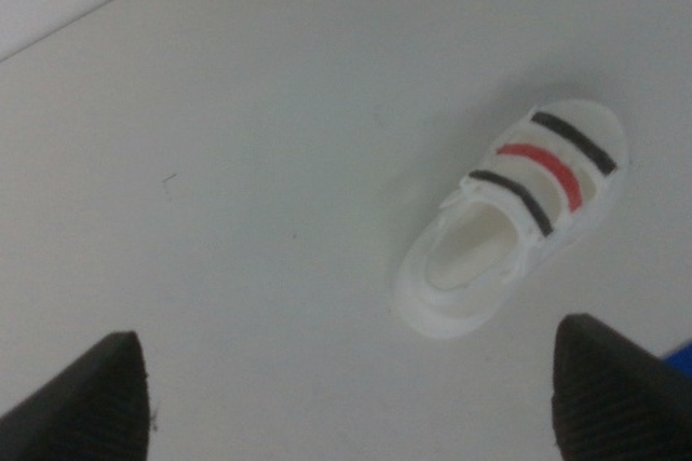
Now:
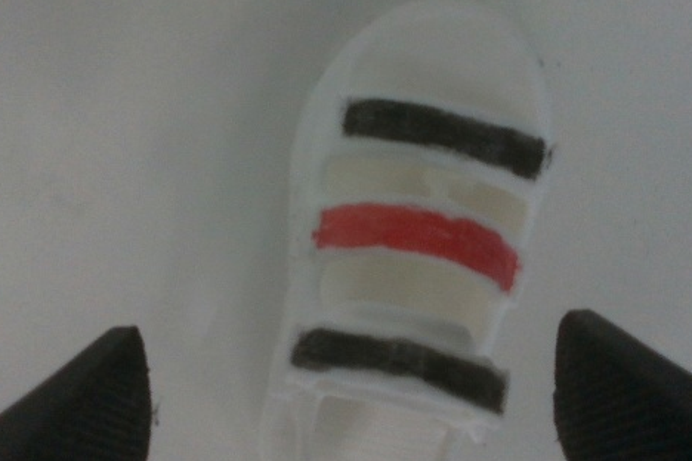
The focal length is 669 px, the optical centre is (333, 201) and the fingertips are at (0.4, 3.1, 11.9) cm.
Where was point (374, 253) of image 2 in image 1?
[523, 160]
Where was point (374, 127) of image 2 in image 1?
[545, 122]
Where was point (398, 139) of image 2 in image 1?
[553, 130]
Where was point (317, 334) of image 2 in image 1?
[482, 171]
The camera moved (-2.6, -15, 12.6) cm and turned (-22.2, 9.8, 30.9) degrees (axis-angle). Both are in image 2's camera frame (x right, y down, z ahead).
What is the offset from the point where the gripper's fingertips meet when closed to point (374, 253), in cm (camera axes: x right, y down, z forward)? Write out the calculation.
Same point in image 1: (523, 160)
Lens distortion: small
Corrected for the turn = (523, 160) rotated by (22.2, -9.8, -30.9) degrees = (299, -177)
Shift in y = -177 - 253 = -430 px
Pixels from centre = -177 - 201 = -378 px
Depth = (focal length * move down - pixels from centre * move ahead) / shift = (669 * (-15) - (-378) * 12.6) / (-430) = (-10035 - (-4762.8)) / (-430) = -5272.2 / (-430) = 12.3 cm
Right of the camera = (x - centre x) * depth / focal length = (374 - 333) * 12.3 / 669 = 0.8 cm
Down from the camera = (y - centre y) * depth / focal length = (253 - 201) * 12.3 / 669 = 1.0 cm
Offset = (right, down, depth) - fingertips = (0.8, 1.0, 12.3) - (0.4, 3.1, 11.9) = (0.4, -2.1, 0.4) cm
Between the fingers? no
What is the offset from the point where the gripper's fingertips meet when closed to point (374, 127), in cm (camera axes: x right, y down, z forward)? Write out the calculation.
Same point in image 1: (545, 122)
Lens distortion: small
Corrected for the turn = (545, 122) rotated by (22.2, -9.8, -30.9) degrees = (299, -233)
Shift in y = -233 - 127 = -360 px
Pixels from centre = -233 - 201 = -434 px
Depth = (focal length * move down - pixels from centre * move ahead) / shift = (669 * (-15) - (-434) * 12.6) / (-360) = (-10035 - (-5468.4)) / (-360) = -4566.6 / (-360) = 12.7 cm
Right of the camera = (x - centre x) * depth / focal length = (374 - 333) * 12.7 / 669 = 0.8 cm
Down from the camera = (y - centre y) * depth / focal length = (127 - 201) * 12.7 / 669 = -1.4 cm
Offset = (right, down, depth) - fingertips = (0.8, -1.4, 12.7) - (0.4, 3.1, 11.9) = (0.4, -4.5, 0.8) cm
Between the fingers? no
